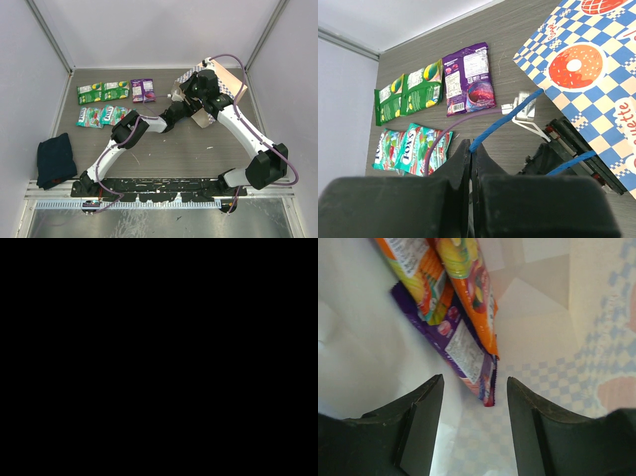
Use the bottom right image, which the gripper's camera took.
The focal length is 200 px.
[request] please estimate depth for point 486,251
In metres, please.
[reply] Depth: 0.26 m.
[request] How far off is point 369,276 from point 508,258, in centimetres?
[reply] About 19 cm apart.
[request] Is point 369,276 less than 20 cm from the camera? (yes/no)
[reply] yes
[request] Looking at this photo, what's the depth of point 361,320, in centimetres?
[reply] About 12 cm from the camera.
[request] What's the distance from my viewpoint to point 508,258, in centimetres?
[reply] Maybe 26 cm.
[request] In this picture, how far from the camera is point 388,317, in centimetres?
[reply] Depth: 14 cm.
